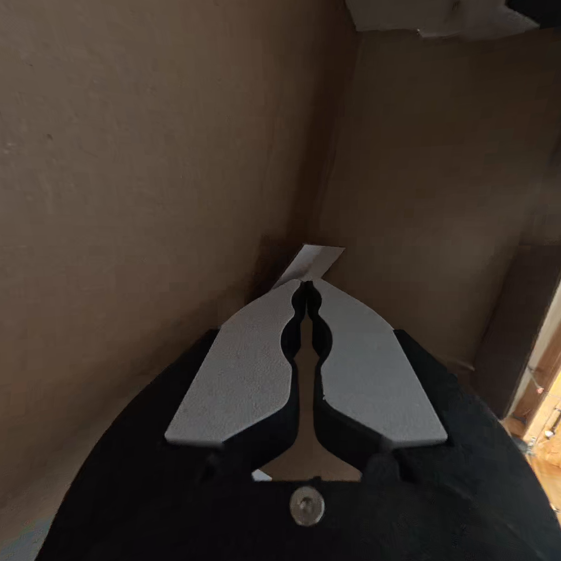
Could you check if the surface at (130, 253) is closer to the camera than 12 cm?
Yes
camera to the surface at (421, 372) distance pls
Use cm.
7.5 cm
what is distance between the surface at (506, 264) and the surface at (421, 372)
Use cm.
8.2 cm
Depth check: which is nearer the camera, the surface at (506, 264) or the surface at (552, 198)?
The surface at (552, 198)
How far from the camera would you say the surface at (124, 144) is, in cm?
8.1 cm
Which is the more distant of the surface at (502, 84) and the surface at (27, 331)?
The surface at (502, 84)
